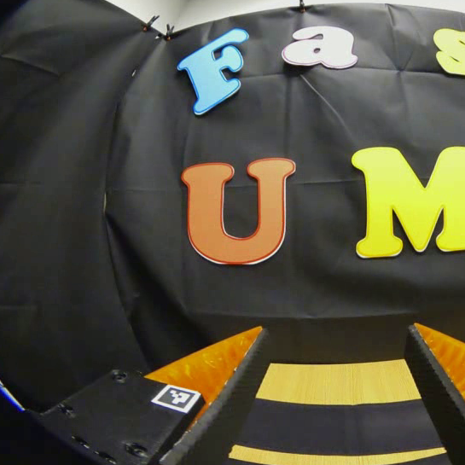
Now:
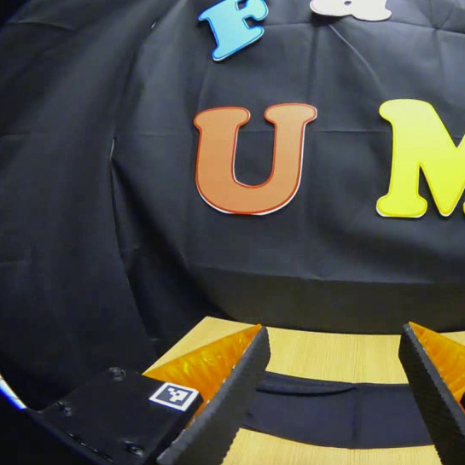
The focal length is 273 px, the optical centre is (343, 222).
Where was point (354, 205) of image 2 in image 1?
[336, 249]
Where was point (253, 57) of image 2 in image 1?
[232, 111]
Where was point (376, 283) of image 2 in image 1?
[365, 317]
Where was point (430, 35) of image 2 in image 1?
[394, 78]
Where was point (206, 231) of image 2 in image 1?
[202, 281]
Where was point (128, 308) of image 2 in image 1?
[127, 354]
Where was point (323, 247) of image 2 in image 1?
[313, 289]
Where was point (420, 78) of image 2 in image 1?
[386, 125]
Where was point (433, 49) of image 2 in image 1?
[398, 92]
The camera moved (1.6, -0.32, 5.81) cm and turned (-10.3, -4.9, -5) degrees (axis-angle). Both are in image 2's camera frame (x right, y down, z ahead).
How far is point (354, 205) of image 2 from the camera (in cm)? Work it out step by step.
Match in image 1: (336, 249)
Lens distortion: small
Without the rotation = (336, 249) rotated by (10.3, 4.9, 5) degrees = (359, 200)
Disparity in x = 359 - 354 = 5 px, too small to triangulate
Estimated depth ≈ 57.5 cm
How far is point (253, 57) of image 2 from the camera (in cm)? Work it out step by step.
Match in image 1: (232, 111)
Lens distortion: too large to triangulate
Estimated depth ≈ 54.5 cm
